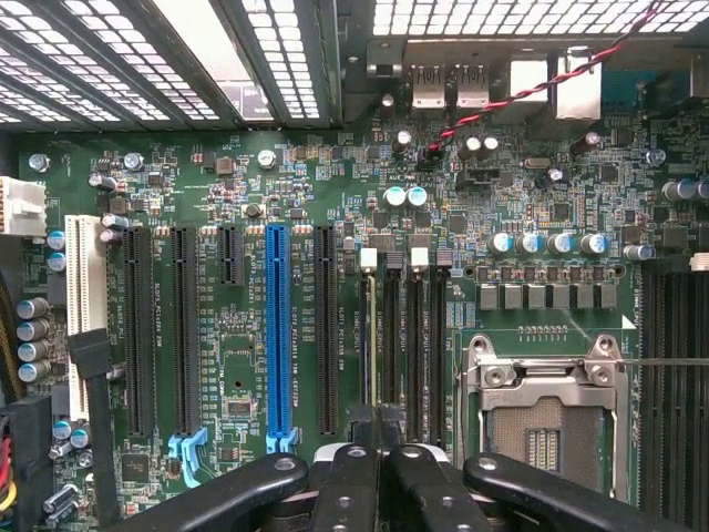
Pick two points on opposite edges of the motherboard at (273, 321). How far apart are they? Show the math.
Real size ≈ 26.6 cm
Edge pixels: (45, 333), (643, 304)
Size in pixels = √((643 − 45)² + (333 − 304)²) = 599 px
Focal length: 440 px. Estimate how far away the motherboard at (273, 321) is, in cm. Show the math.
Depth = focal length × real size ÷ size in pixels = 440 × 26.6 ÷ 599 = 19.5 cm
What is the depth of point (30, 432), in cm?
17.9
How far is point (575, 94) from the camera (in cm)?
16.1
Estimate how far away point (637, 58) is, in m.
0.167
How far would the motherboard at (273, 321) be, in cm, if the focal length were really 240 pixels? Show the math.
Depth = focal length × real size ÷ size in pixels = 240 × 26.6 ÷ 599 = 10.7 cm
